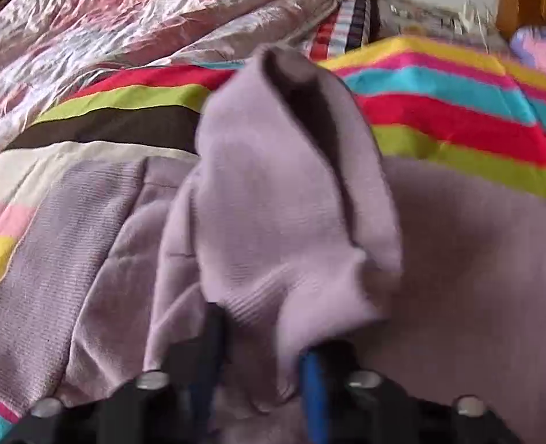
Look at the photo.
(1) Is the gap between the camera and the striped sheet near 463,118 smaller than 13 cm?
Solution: no
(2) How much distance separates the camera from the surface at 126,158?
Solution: It's about 19 cm away.
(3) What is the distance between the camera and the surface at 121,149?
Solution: 19 cm.
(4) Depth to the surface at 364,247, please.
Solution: Depth: 10 cm.
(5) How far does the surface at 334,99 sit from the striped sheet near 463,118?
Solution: Roughly 21 cm in a straight line.
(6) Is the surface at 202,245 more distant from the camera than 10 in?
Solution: no
